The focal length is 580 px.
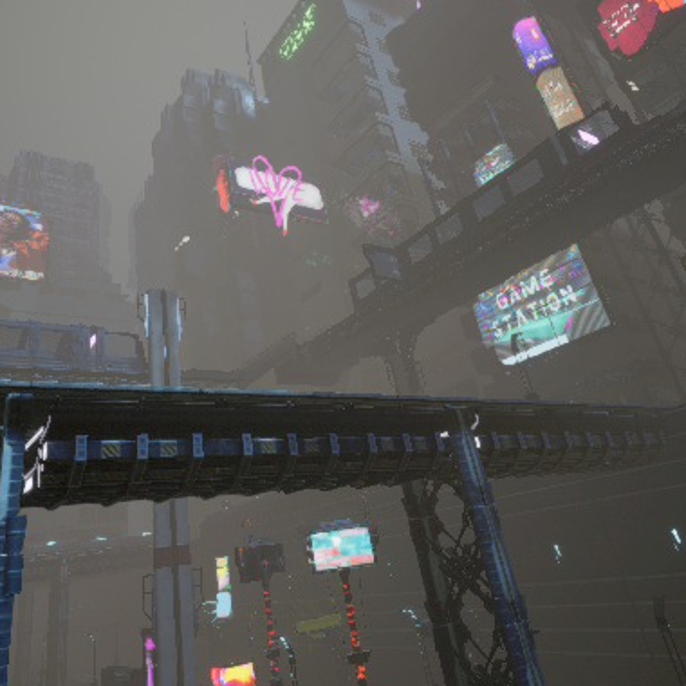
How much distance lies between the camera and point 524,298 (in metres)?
45.3

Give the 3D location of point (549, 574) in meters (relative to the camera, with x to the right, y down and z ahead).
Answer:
(9.79, 10.93, 31.88)

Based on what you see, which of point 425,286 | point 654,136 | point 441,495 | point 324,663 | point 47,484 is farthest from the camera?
point 324,663

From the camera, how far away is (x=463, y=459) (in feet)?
63.0

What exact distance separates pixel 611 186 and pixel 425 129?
28.8 m

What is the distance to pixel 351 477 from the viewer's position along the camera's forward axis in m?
17.2

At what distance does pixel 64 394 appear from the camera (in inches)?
485

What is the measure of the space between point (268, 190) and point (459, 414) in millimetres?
54622

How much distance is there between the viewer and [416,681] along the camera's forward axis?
3837 centimetres

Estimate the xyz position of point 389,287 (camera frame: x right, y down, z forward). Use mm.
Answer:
(3149, -4222, 42371)

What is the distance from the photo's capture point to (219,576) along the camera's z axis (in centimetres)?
5505

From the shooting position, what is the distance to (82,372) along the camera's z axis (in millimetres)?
36648

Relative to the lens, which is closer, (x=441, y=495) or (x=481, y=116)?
(x=441, y=495)

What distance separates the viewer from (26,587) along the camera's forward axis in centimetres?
6552

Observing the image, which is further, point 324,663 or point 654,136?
point 324,663

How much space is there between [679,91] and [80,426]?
3925 cm

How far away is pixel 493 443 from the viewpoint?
20222mm

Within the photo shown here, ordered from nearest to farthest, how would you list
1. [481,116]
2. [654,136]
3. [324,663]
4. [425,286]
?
[654,136] → [425,286] → [324,663] → [481,116]

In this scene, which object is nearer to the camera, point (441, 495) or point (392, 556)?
point (441, 495)

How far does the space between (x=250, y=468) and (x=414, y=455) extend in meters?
5.64

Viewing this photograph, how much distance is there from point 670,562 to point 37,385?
26.7 m

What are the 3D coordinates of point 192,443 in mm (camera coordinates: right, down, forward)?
(-3565, 2253, 13635)

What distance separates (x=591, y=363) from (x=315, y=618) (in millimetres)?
26714
